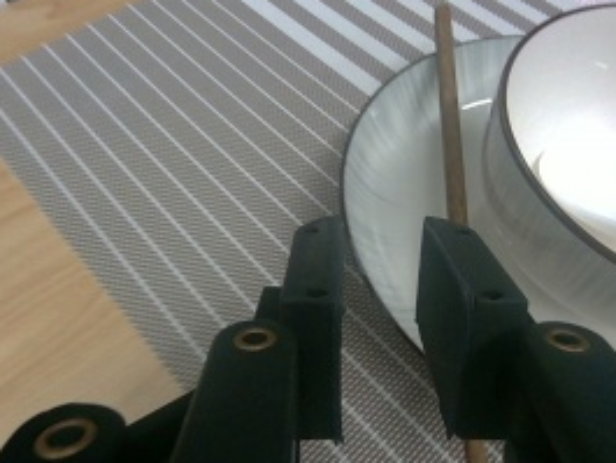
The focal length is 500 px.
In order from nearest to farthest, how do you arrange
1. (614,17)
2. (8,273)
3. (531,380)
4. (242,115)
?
1. (531,380)
2. (614,17)
3. (8,273)
4. (242,115)

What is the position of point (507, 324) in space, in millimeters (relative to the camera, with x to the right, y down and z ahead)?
(30, 14, 74)

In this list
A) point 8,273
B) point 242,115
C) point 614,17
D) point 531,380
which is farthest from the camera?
point 242,115

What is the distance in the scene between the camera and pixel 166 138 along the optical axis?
0.24 meters

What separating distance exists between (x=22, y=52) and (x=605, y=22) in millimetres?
271

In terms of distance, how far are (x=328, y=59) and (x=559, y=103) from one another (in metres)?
0.13

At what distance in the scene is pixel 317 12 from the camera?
0.28 meters

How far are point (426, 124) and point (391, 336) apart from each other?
9.7 centimetres

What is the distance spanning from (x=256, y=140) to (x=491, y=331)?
17.7 cm

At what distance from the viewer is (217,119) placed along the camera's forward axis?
0.24 meters

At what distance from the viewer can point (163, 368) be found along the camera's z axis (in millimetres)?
180

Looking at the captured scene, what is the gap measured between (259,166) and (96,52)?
117 mm

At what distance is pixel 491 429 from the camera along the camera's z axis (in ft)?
0.26

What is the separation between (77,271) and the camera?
20.1cm

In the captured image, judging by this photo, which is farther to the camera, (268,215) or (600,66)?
(268,215)

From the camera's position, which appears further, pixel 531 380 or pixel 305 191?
pixel 305 191

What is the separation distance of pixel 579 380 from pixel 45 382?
0.576 ft

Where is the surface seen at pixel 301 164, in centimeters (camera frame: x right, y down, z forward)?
(-0.3, -3.0, 22.7)

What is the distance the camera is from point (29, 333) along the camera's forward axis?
0.19 m

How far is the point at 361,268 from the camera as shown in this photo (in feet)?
0.53

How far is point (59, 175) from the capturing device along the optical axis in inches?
8.91

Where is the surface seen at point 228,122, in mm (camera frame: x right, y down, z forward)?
(-37, -52, 241)

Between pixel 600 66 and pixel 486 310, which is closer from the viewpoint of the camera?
pixel 486 310
